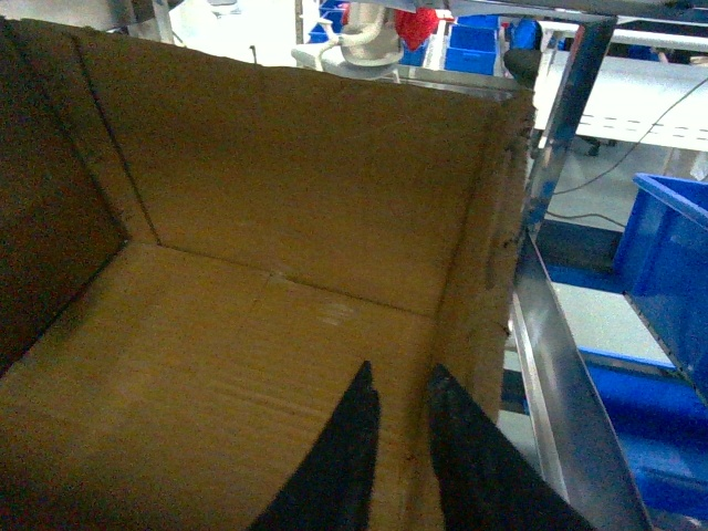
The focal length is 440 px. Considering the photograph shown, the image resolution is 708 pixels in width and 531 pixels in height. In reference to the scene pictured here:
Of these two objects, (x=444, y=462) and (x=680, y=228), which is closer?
(x=444, y=462)

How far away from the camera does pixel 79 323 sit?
350 millimetres

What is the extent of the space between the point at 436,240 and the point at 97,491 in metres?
0.263

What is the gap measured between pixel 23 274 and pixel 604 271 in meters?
0.828

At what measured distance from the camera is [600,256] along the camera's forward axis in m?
0.793

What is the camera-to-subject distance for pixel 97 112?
310 mm

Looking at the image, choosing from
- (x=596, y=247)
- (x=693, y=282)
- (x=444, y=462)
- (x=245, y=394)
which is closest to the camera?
(x=444, y=462)

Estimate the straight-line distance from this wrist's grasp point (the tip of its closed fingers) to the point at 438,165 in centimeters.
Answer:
18.9

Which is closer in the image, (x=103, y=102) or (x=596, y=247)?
(x=103, y=102)

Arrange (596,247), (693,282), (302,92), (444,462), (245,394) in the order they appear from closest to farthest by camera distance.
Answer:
1. (444,462)
2. (302,92)
3. (245,394)
4. (693,282)
5. (596,247)

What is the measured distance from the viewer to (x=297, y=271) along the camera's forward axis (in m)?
0.378

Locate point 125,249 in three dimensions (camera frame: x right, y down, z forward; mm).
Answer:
(-212, -22, 403)

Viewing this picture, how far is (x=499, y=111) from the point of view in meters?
0.222

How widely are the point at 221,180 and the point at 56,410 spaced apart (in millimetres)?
194

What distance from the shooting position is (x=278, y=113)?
0.271 metres

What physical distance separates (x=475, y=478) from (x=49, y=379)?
34.6cm

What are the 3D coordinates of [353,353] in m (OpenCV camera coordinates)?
(-0.005, 0.062, 0.344)

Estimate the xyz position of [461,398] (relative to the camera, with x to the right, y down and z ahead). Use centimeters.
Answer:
(1.9, 2.4, 8.4)

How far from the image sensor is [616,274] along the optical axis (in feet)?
2.554

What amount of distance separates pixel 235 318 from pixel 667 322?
22.97 inches

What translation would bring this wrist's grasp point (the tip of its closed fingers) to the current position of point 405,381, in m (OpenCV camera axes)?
(0.024, 0.057, 0.228)

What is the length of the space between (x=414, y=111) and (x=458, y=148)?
0.107 feet

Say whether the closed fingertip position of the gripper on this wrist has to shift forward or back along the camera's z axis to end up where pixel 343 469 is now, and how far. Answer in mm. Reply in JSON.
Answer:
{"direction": "back", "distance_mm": 33}

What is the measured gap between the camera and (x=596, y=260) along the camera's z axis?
0.796 m

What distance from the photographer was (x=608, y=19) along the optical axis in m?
0.566

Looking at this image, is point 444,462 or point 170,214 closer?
point 444,462

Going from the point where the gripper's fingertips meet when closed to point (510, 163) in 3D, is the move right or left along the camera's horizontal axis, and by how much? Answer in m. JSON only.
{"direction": "right", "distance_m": 0.056}
